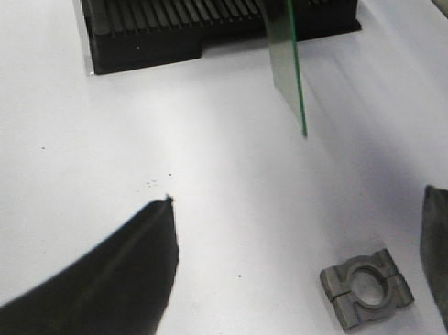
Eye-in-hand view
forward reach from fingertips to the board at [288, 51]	0.09 metres
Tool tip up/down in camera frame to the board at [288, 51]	up
